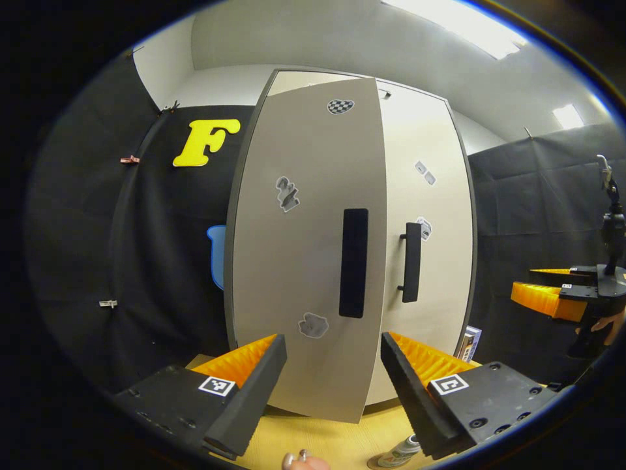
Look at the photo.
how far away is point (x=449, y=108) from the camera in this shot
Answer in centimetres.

46.1 cm

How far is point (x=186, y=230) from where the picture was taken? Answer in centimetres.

84.6 cm

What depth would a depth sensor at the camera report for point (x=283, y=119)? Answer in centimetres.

36.7 cm

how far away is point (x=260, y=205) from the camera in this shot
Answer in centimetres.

36.0 cm

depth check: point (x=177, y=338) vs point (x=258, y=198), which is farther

point (x=177, y=338)

